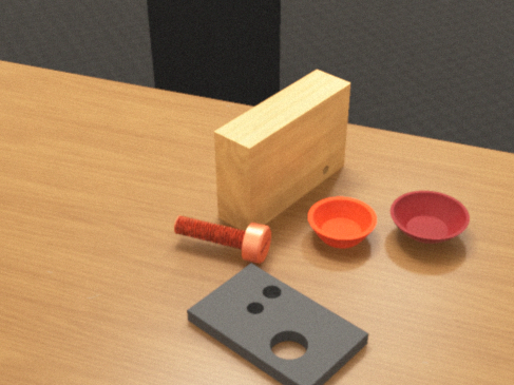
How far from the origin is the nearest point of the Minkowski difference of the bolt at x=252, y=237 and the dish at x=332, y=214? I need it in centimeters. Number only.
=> 4.2
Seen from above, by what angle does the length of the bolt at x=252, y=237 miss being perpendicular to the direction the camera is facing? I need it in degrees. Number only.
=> 21
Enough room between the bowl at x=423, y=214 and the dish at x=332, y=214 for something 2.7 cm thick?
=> Nope.
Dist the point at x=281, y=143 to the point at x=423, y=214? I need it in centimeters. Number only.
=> 17.3
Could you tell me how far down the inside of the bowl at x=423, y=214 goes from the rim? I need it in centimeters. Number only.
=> 1.9
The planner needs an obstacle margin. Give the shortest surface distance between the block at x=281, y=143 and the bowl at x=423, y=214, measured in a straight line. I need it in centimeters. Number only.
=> 9.7
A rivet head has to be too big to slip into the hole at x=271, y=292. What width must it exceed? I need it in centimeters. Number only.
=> 1.8
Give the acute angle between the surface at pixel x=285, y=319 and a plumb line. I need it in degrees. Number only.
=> 90
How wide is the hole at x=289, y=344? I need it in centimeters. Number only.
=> 3.4
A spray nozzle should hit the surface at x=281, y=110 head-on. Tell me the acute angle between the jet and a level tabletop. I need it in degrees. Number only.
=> 90
